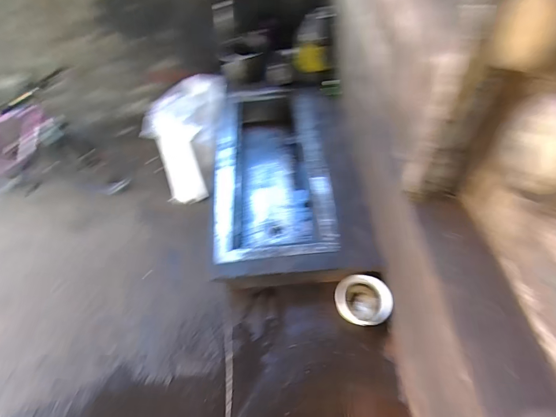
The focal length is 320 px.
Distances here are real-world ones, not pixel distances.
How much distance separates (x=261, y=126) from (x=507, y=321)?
181.8cm

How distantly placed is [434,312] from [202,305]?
1.73 metres

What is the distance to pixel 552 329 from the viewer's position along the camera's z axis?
75.4cm

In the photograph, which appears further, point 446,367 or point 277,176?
point 277,176

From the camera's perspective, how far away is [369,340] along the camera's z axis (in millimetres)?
1309

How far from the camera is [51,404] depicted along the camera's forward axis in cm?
203.5

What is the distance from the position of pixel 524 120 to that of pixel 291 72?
1.91m

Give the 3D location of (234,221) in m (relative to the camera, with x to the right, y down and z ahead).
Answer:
(-0.214, 0.066, 1.551)

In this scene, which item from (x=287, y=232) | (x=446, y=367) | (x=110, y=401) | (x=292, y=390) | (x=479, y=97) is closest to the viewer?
(x=479, y=97)

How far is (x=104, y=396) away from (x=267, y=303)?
4.596ft

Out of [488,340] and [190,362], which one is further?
[190,362]

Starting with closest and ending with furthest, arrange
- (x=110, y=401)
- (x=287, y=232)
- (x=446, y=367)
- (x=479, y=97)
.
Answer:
(x=479, y=97)
(x=446, y=367)
(x=287, y=232)
(x=110, y=401)

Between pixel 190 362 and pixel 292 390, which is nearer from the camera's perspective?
pixel 292 390

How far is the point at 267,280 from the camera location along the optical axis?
4.751 feet

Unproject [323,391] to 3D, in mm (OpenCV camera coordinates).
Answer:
(183, 731, 1263)

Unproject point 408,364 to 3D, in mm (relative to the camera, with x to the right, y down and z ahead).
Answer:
(491, 585, 1189)

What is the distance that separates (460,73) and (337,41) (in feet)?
4.34

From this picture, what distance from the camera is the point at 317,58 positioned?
6.794 feet

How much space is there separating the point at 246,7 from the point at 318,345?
7.082 feet

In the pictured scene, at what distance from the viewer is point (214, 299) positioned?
90.36 inches

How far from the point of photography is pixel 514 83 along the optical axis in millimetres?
691

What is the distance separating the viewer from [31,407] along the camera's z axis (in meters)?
2.02

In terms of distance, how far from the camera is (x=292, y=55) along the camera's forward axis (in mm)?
2078
